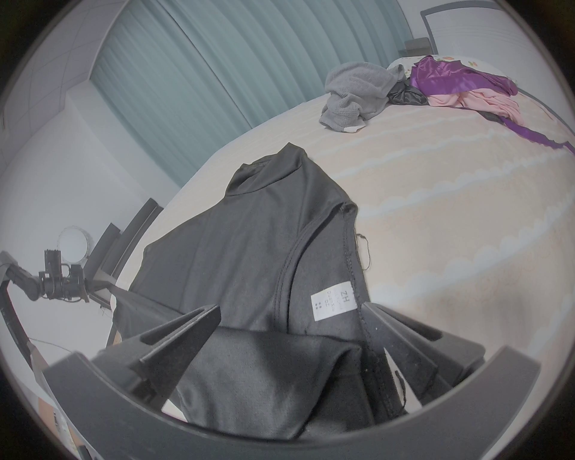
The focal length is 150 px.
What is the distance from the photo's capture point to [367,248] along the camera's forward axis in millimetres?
115

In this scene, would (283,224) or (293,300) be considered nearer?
(293,300)

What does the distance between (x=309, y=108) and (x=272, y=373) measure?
2.923ft

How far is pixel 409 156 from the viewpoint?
149 mm

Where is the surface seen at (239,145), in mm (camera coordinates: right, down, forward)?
(-272, -480, 793)

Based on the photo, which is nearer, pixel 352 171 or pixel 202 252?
pixel 352 171

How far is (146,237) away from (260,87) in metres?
1.449

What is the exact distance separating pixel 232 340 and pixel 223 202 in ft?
0.836

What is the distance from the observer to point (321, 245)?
134 mm

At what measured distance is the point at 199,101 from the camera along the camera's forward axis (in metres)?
1.171

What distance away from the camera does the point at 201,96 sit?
112.8 cm

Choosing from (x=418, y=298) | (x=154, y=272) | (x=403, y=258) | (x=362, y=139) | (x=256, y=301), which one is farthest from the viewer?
(x=154, y=272)

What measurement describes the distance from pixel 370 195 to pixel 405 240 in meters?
0.062

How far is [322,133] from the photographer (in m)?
0.307

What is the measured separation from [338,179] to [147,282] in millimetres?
450

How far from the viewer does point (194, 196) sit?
51.2 cm

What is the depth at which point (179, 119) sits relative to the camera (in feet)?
4.344

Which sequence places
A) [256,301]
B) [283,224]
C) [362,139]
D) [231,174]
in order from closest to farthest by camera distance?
1. [256,301]
2. [283,224]
3. [362,139]
4. [231,174]

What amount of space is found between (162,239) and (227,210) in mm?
304

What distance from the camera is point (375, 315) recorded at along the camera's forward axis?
7.0 cm

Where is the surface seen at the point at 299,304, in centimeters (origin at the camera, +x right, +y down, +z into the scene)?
(1.0, 5.6, 11.0)

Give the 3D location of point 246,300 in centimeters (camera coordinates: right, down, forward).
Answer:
(-3.7, 6.5, 13.2)

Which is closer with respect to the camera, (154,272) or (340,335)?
(340,335)
